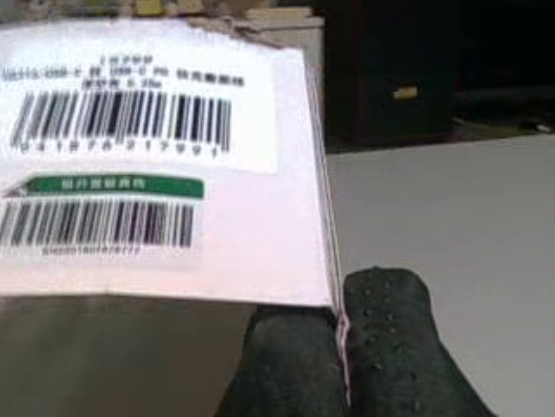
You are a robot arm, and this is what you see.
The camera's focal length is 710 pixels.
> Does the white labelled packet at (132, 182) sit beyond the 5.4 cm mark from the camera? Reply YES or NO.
YES.
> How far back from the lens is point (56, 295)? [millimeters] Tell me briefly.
The estimated depth of point (56, 295) from the camera is 86 mm.
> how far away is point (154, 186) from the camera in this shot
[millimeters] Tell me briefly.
Seen from the camera, point (154, 186) lies at a depth of 97 mm.
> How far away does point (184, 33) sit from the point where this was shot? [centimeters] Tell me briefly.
From the viewpoint of this photo, point (184, 33) is 13.1 cm away.
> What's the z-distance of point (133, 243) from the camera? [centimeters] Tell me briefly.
In this image, the depth of point (133, 243) is roughly 8.9 cm.
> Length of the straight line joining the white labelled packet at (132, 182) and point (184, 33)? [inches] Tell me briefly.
From the white labelled packet at (132, 182) to point (184, 33) it is 1.7 in.
